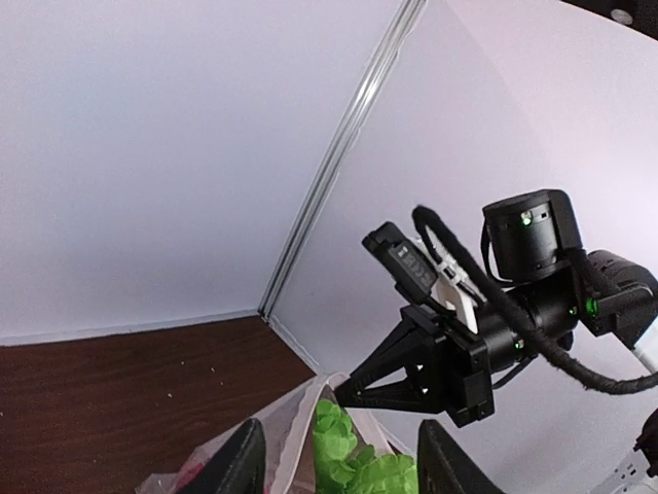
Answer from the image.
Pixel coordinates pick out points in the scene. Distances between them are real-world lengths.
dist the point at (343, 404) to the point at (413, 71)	69 cm
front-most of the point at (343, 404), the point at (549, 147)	the point at (343, 404)
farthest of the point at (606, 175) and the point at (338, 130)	the point at (338, 130)
